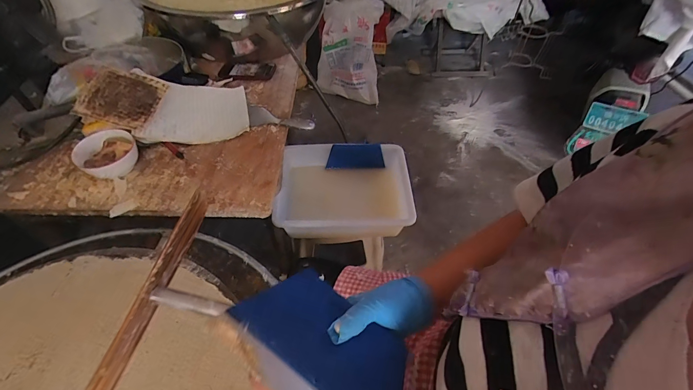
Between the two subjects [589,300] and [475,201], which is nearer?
[589,300]

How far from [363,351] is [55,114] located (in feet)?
3.045

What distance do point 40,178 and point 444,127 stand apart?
148.0 centimetres

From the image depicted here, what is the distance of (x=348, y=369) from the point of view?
0.308 metres

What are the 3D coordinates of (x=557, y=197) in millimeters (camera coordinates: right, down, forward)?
(170, 2, 263)

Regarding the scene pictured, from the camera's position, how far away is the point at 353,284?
618 millimetres

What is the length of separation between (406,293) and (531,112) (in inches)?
58.24

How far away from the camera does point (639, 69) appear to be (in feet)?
3.151

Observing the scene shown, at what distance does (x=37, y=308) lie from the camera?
1.678 feet

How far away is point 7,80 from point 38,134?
17.5 cm

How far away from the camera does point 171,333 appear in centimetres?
48.9

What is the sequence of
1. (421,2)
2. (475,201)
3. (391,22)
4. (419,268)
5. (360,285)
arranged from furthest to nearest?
(391,22), (421,2), (475,201), (419,268), (360,285)

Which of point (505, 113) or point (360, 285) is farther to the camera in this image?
point (505, 113)

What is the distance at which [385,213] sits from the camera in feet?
3.486

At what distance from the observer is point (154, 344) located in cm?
48.5

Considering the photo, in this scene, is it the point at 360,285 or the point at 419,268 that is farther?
the point at 419,268

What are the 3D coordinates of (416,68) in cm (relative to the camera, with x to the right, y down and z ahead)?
(43.0, -77.1, 199.5)

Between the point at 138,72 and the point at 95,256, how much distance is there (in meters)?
0.465

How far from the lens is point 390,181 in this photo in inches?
39.87

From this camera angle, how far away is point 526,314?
24.3 cm

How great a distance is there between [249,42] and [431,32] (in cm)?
116.6

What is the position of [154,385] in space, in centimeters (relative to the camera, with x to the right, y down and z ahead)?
(-26.4, 26.1, 44.9)

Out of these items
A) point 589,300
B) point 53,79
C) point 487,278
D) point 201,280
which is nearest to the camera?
point 589,300
